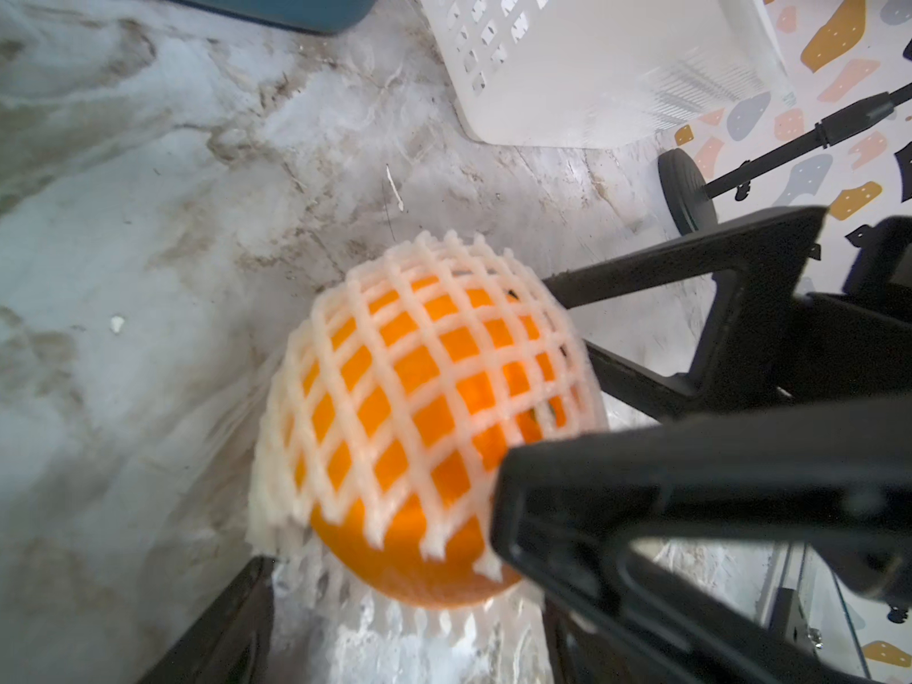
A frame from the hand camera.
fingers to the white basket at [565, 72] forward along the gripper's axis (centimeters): 11
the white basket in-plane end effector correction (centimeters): 6 right, then 11 up
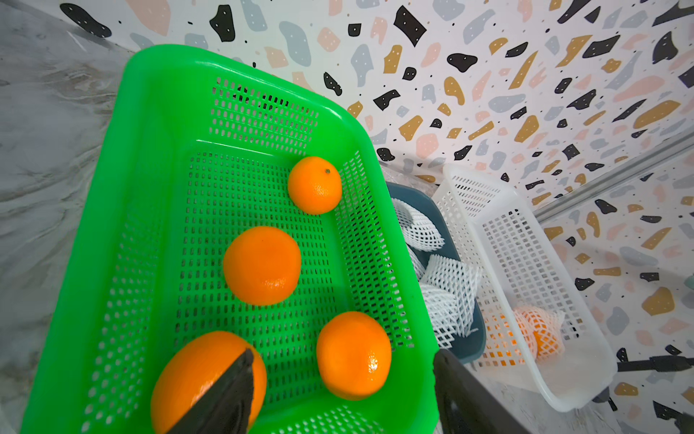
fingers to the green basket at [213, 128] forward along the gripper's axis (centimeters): 25
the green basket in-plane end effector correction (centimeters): 16 left, then 5 up
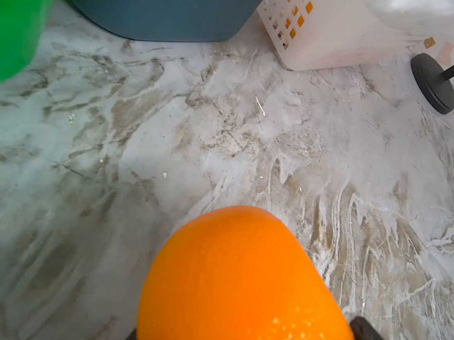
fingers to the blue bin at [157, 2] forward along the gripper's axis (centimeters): 12
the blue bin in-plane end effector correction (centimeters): 5 left, then 10 up
